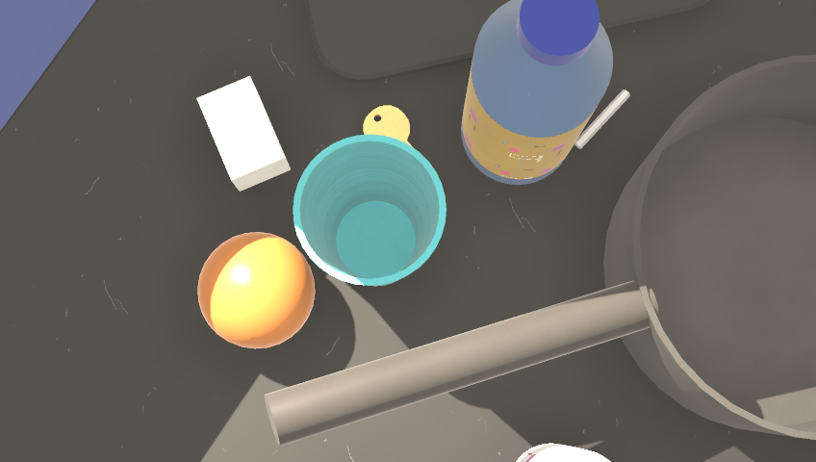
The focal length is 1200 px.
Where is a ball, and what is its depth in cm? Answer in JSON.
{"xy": [256, 290], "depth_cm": 55.7}
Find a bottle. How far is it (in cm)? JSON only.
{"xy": [533, 87], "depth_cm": 47.7}
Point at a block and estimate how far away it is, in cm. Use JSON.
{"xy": [243, 134], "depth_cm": 59.4}
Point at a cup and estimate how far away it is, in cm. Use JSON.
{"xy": [369, 210], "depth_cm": 61.6}
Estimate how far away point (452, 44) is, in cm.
62.3
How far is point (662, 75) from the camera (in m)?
0.630
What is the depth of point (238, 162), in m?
0.592
